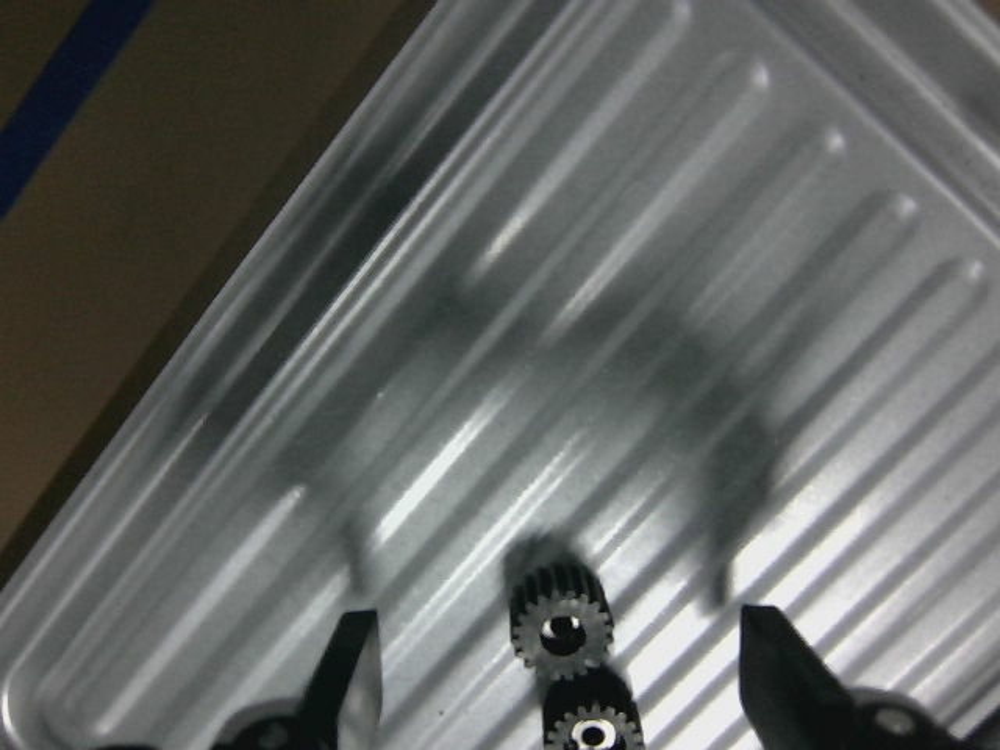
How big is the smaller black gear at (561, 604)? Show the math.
Actual span ≈ 2.5 cm
Endpoints: (561, 563), (561, 678)
Apparent span = 678 - 563 = 115 px
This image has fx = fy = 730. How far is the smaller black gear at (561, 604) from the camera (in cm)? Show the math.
Distance from the camera = focal length * actual span / apparent span = 730 * 2.5 / 115 = 15.9 cm
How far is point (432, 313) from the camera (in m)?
0.150
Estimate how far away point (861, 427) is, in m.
0.152
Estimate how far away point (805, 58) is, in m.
0.138
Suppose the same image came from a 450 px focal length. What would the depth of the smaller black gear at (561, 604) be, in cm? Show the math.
Distance from the camera = focal length * actual span / apparent span = 450 * 2.5 / 115 = 9.8 cm
